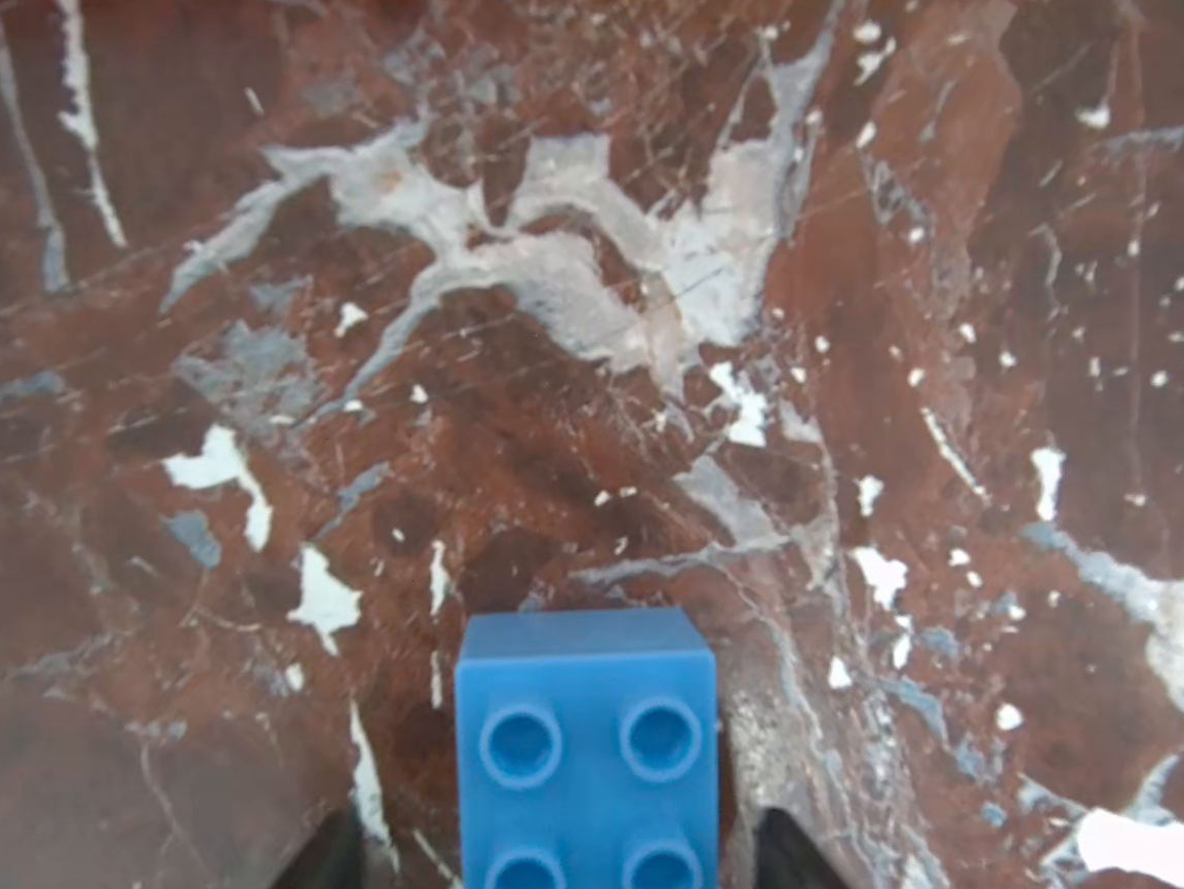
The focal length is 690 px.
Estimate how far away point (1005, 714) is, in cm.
10.6
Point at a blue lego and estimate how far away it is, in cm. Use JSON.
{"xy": [584, 691], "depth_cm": 8.3}
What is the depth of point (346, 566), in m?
0.10
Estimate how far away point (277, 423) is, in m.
0.10
